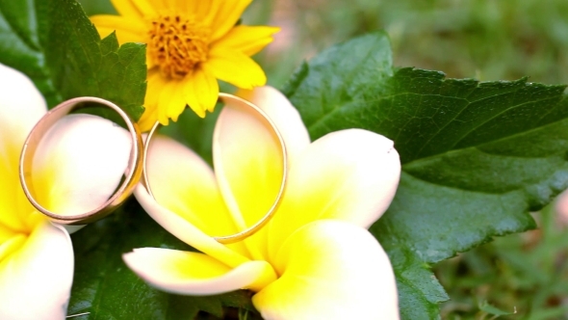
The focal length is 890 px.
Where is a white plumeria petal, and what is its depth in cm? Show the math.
Pixel: (255, 156)
Edges: (251, 254), (265, 87)
Apparent size = sqrt((265 - 251)^2 + (254 - 87)^2) = 168 px
Physical size ≈ 2.5 cm
Depth = focal length * physical size / apparent size = 890 * 2.5 / 168 = 13.2 cm
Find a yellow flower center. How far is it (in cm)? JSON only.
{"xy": [177, 44], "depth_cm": 13.0}
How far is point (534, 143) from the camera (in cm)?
13.0
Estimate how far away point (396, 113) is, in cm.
13.4
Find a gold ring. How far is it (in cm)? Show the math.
Pixel: (283, 181)
Edges: (158, 121), (273, 214)
Apparent size = sqrt((273 - 158)^2 + (214 - 121)^2) = 148 px
Physical size ≈ 2.0 cm
Depth = focal length * physical size / apparent size = 890 * 2.0 / 148 = 12.0 cm
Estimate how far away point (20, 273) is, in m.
0.117
